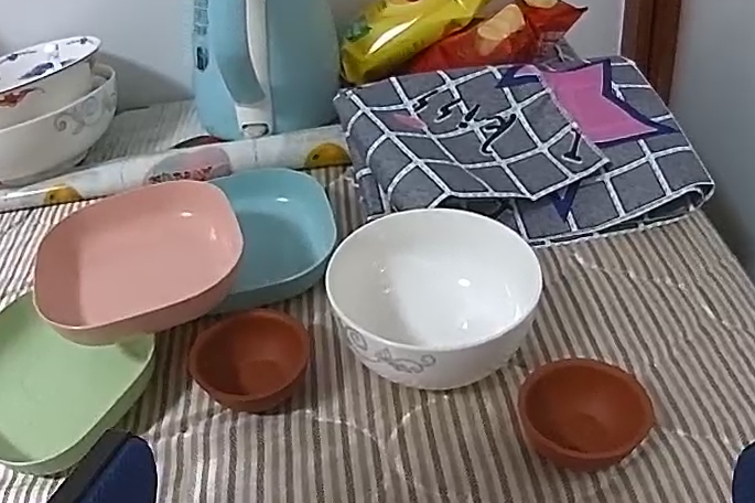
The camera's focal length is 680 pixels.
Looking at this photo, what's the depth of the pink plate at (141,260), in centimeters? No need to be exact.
Estimated at 44 centimeters.
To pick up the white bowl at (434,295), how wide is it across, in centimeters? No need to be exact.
About 12 centimeters.
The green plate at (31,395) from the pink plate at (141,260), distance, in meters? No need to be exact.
Somewhere around 0.12 meters.
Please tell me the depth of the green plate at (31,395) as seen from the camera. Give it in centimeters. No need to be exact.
Close to 37 centimeters.
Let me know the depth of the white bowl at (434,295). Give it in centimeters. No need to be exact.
About 43 centimeters from the camera.
